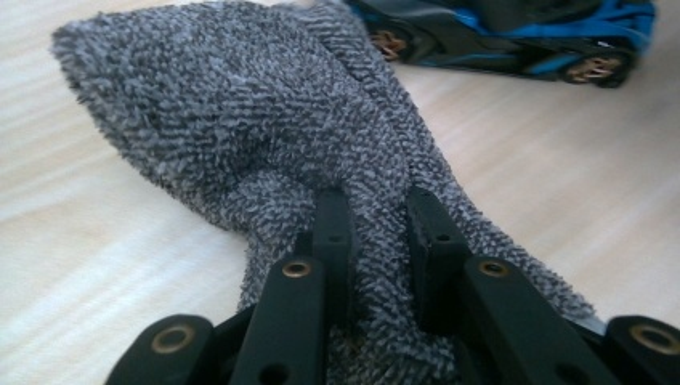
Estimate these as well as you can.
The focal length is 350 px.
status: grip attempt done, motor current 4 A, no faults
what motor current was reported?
4 A

Work out how far the table located at (x=97, y=241) is from the camera's viewpoint.
around 118 millimeters

Which object has the greater depth, the spot at (x=582, y=268) or the spot at (x=376, y=119)?
the spot at (x=582, y=268)

Depth ordering question: the car located at (x=512, y=40) in front of the grey cloth located at (x=321, y=161) relative to the camera?
no

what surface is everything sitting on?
A pale, wood-grain surface, likely a tabletop.

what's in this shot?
A black two-jaw gripper is on a fuzzy grey cloth, with a blue and black toy car behind it.

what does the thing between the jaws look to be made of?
looped terry-style fabric

Tell me the distance between the car located at (x=512, y=40) and the grey cloth located at (x=321, y=161).
around 102 millimeters

